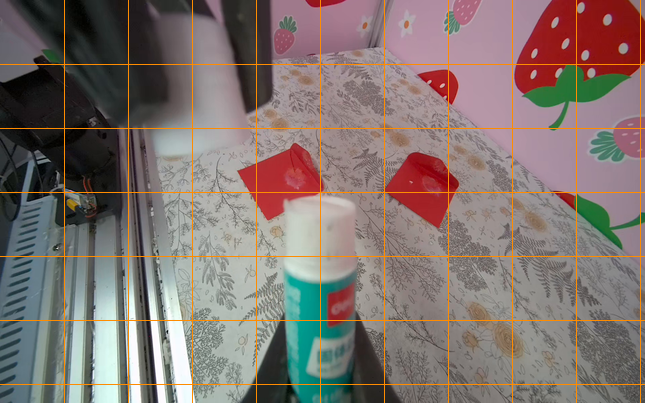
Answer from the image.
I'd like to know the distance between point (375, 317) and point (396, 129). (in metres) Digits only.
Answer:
0.378
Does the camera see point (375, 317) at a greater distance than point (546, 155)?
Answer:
no
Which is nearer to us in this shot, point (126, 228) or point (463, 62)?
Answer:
point (126, 228)
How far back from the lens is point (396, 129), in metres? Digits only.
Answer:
0.510
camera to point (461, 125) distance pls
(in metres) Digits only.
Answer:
0.552
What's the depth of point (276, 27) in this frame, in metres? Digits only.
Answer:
0.604
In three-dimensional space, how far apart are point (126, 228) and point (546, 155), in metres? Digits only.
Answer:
0.749
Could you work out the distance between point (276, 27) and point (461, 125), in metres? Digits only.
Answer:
0.532
